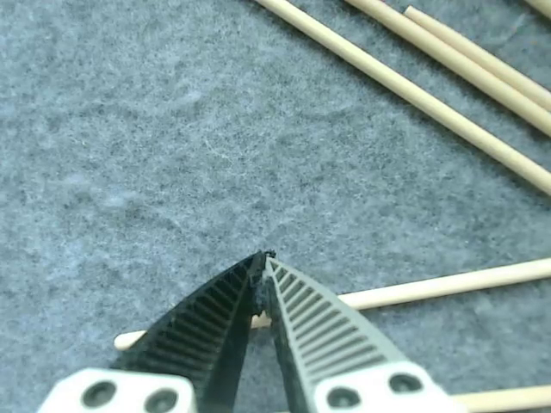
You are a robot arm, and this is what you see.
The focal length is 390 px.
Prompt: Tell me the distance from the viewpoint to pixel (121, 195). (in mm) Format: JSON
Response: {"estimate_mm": 141}

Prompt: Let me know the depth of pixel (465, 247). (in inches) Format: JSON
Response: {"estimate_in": 5.0}

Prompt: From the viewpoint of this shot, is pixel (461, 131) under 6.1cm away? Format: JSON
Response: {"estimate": false}

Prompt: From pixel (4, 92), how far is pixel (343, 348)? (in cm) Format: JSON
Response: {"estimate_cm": 15.4}

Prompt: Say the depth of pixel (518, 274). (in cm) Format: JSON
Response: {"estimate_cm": 12.1}

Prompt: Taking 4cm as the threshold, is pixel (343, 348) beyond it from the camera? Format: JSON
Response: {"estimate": true}

